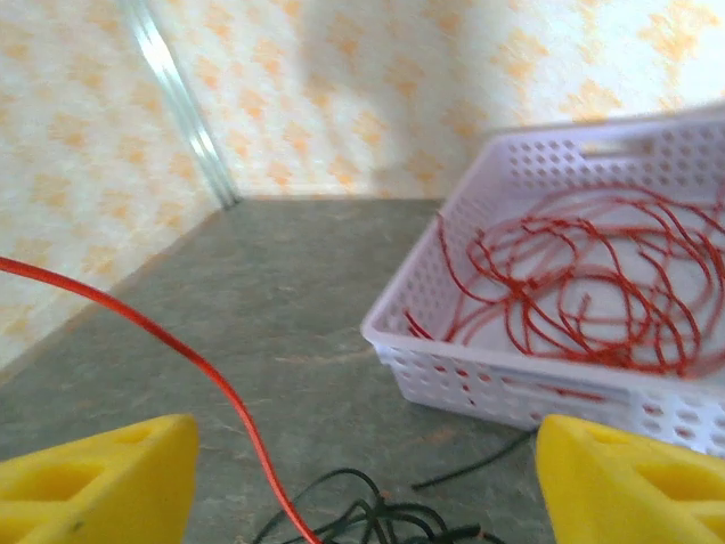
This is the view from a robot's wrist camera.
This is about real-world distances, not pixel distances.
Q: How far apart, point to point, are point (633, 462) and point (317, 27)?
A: Around 62.6 cm.
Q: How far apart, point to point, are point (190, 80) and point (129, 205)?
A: Around 23.9 cm.
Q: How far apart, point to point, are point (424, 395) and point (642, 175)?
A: Around 33.6 cm.
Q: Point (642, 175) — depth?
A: Close to 45.3 cm.
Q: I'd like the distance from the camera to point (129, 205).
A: It's 74.2 cm away.
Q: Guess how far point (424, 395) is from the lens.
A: 32.2 cm or so.
